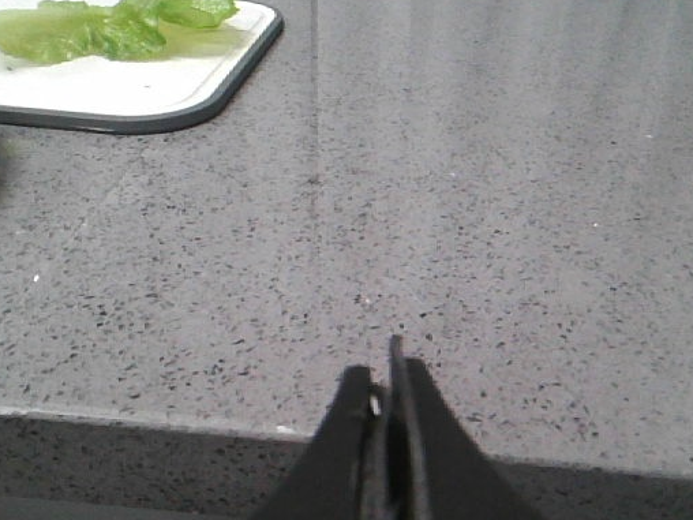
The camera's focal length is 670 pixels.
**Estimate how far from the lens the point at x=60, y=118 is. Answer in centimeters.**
About 33.8 centimetres

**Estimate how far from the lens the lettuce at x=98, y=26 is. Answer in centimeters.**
About 42.0 centimetres

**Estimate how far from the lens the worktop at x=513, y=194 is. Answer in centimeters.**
About 30.7 centimetres

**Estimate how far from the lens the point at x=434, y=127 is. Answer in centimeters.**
About 36.6 centimetres

